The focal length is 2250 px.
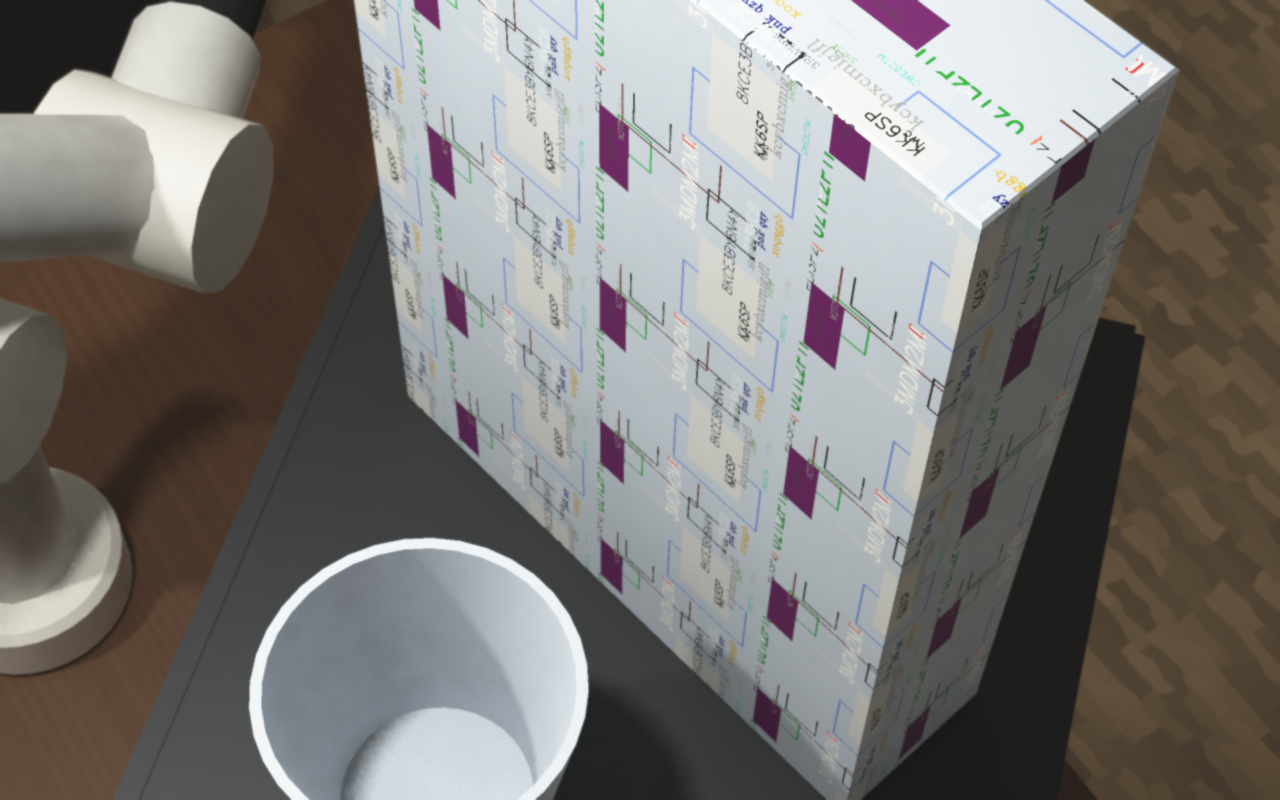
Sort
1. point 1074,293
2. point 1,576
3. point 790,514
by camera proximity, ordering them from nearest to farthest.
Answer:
point 1074,293
point 790,514
point 1,576

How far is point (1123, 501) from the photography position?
1975mm

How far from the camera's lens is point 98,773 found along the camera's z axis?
0.985 m

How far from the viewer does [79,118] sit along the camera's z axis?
33.29 inches

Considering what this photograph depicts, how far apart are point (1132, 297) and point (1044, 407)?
1608 millimetres

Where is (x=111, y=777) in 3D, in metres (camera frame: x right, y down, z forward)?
(-0.232, 0.165, 0.984)

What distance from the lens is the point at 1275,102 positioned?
2223 millimetres

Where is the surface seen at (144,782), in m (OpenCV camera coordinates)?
(-0.147, 0.113, 0.665)

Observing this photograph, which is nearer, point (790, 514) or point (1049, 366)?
point (1049, 366)

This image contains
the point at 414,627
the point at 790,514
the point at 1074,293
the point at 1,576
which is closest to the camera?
the point at 1074,293

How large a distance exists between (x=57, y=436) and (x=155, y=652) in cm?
12.9

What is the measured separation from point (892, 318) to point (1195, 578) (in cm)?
154.0

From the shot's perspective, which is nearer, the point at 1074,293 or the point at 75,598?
the point at 1074,293

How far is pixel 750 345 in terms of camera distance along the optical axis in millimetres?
523

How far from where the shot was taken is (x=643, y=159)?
1.667 ft

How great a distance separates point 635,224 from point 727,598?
14.0cm

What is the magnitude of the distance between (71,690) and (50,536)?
3.14 inches

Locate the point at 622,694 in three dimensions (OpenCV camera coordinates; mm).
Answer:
(-5, 90, 683)

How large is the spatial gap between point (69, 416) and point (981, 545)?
62.8cm

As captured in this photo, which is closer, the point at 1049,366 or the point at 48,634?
the point at 1049,366

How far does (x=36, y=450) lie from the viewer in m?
0.937

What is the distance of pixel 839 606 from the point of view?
573 millimetres

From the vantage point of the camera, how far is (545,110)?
1.744 feet
